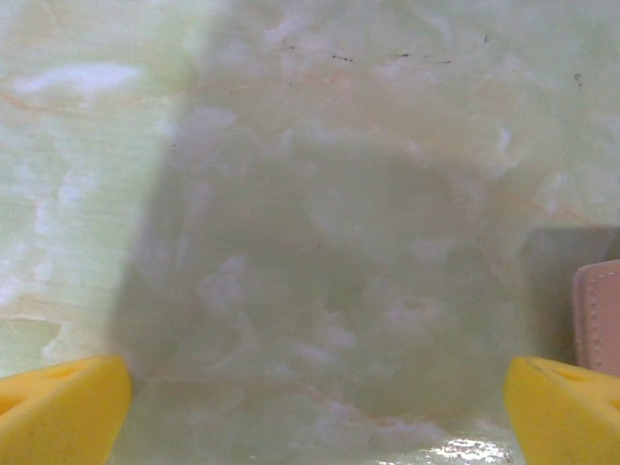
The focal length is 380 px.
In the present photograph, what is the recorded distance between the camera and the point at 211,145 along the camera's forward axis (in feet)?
0.32

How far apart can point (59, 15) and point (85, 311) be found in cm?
7.4

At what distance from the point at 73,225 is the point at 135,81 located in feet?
0.13

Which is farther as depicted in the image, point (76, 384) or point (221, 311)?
point (221, 311)

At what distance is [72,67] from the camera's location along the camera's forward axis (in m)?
0.09

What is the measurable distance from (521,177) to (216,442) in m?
0.11

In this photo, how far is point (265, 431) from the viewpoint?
0.321 feet

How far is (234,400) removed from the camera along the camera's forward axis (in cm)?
9.7

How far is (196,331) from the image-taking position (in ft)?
0.32

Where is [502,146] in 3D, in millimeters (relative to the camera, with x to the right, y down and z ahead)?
(53, -24, 104)

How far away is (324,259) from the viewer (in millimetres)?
99

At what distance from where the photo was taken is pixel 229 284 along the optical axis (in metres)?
0.10

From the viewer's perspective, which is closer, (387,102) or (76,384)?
(76,384)

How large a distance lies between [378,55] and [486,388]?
0.311ft

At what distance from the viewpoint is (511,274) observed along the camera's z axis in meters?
0.10

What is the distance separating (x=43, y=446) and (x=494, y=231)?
0.364 ft

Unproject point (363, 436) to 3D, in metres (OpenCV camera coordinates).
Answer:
(0.014, 0.054, 0.100)

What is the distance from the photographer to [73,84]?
0.09 metres

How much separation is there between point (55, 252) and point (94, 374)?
33mm

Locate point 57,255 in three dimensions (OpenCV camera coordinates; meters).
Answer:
(-0.062, 0.006, 0.093)
